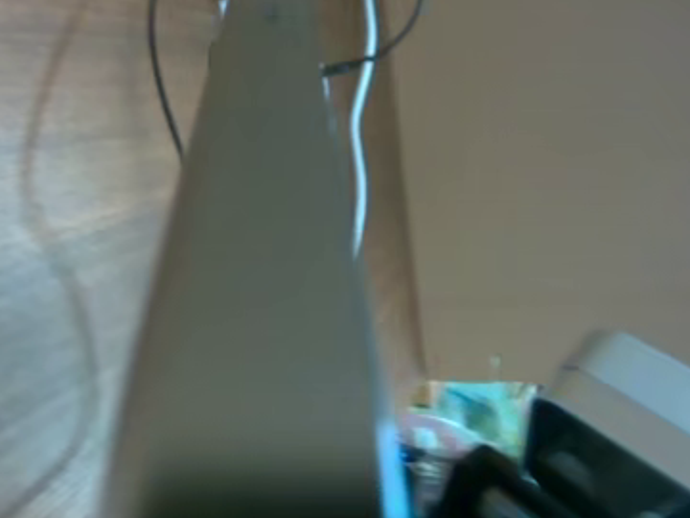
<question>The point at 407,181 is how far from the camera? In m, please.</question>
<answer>Maybe 0.920 m.</answer>
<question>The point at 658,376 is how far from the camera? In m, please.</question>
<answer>Maybe 0.131 m.</answer>
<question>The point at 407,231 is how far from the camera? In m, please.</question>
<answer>Maybe 0.927 m.</answer>
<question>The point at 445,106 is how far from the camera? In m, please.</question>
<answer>Maybe 0.874 m.</answer>
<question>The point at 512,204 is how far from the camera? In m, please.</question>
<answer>Maybe 0.883 m.</answer>
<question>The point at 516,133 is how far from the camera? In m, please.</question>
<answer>Maybe 0.854 m.</answer>
